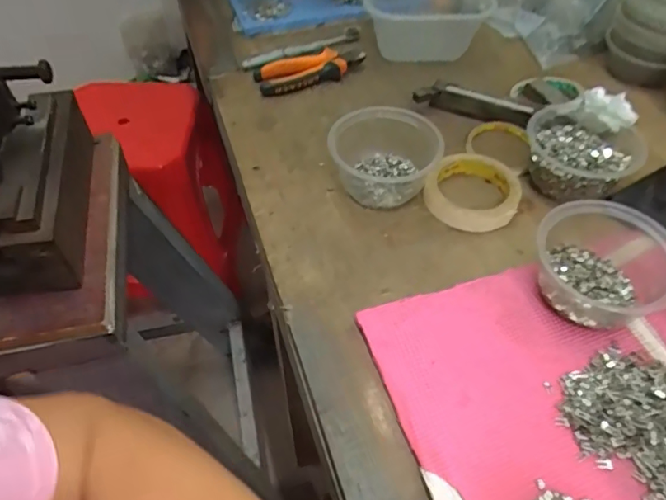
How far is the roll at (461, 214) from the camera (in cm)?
56.0
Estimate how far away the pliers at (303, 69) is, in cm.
69.5
